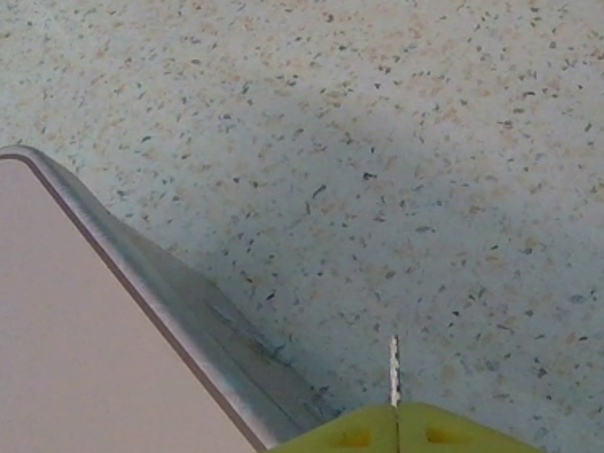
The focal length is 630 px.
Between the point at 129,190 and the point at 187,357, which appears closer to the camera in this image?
the point at 187,357

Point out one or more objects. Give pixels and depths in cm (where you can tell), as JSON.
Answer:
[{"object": "table", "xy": [596, 53], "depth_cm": 20.4}, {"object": "key", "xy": [392, 371]}]

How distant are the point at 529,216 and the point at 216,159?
0.122 m

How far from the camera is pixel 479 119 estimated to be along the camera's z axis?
0.211 metres

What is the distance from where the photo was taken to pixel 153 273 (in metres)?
0.134

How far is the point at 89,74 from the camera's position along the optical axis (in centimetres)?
30.3

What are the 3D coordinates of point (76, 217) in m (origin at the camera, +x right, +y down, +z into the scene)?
(-0.048, -0.002, 0.142)

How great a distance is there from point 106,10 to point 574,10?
0.729ft

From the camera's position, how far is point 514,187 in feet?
0.641

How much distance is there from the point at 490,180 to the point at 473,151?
1.3 cm

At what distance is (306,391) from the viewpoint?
186mm

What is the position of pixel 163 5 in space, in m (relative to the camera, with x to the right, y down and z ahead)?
(-0.065, -0.105, 0.306)

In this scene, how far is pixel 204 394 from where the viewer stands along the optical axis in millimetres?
113

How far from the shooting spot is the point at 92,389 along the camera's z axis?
122mm

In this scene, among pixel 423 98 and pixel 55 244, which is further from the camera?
pixel 423 98

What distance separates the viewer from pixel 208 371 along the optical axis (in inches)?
4.53

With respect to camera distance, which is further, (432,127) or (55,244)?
(432,127)

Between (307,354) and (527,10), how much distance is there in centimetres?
14.7
